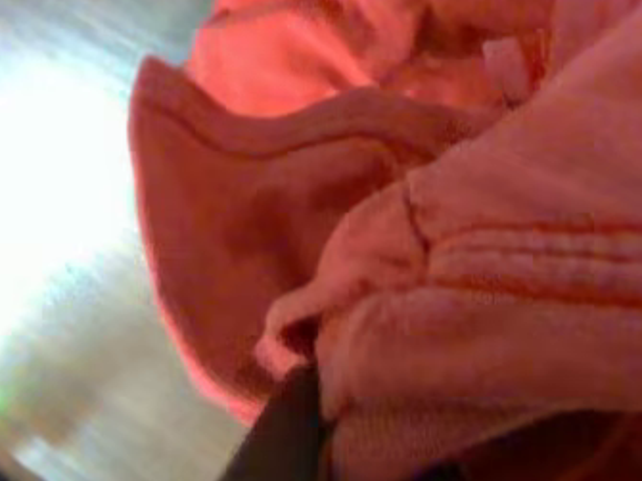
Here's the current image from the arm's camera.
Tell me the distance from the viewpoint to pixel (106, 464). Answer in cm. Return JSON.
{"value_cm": 38.3}
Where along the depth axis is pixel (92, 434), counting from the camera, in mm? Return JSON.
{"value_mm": 378}
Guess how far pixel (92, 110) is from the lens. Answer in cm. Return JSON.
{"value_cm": 29.8}
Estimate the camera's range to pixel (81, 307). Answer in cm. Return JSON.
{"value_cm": 34.5}
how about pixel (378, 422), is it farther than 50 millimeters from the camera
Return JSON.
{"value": true}
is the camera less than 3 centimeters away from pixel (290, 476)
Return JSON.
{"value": false}
